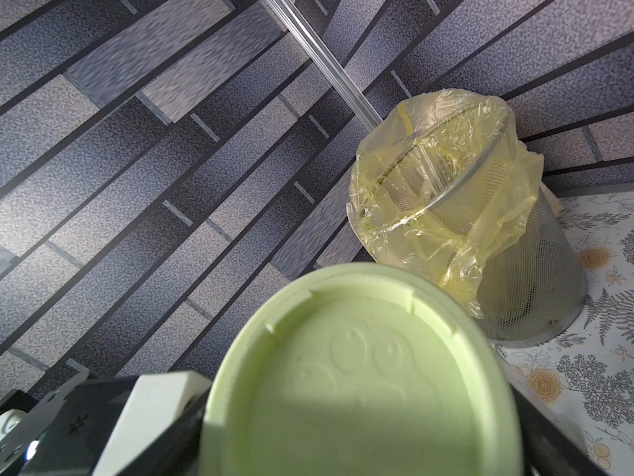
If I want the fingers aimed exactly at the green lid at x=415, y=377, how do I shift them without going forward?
right by 1.6 cm, up by 1.6 cm
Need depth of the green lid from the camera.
~8.0 cm
